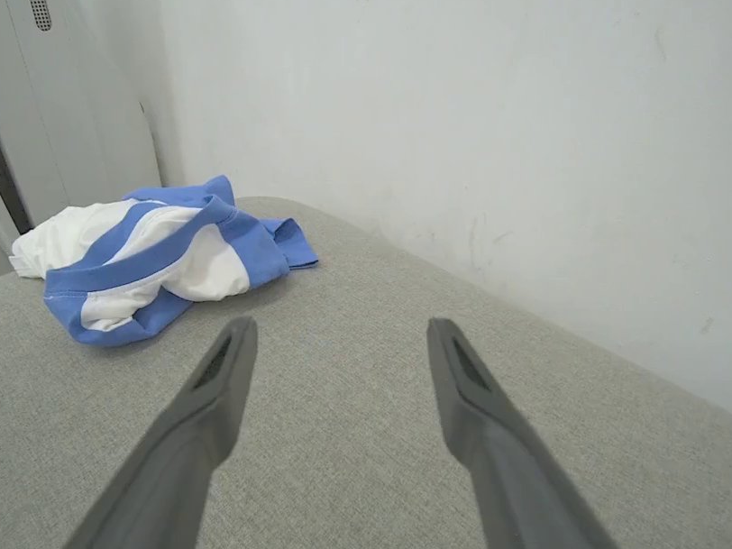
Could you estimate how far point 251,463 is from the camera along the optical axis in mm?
244

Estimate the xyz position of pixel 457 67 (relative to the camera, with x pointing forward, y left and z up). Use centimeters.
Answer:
(50.2, -10.2, 23.2)

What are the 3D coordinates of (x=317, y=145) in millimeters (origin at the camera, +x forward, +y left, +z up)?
(698, 77, 202)

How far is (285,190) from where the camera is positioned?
79.8cm

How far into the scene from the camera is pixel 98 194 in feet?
2.97

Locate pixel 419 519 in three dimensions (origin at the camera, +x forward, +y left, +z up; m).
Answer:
(0.227, -0.027, -0.125)

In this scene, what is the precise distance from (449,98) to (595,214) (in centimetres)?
20.7

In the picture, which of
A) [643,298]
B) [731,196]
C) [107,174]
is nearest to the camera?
[731,196]

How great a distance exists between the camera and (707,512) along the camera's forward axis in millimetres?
255

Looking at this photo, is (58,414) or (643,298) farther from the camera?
(643,298)

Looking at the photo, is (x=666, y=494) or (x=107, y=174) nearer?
(x=666, y=494)

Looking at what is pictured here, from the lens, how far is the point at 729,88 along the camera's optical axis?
14.17 inches

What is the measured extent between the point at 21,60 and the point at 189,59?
0.28 metres

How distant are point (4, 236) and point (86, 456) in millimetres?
817

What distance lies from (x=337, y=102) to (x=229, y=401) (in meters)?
0.61

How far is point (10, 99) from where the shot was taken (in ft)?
2.30

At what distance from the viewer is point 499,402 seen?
82mm

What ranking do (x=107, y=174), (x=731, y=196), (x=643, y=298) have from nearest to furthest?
(x=731, y=196) → (x=643, y=298) → (x=107, y=174)

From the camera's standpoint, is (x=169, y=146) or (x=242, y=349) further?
(x=169, y=146)

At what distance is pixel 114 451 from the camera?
24.5cm

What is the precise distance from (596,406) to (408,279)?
19.1cm

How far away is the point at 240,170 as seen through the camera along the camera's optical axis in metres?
0.87

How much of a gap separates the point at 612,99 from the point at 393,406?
35.0 centimetres
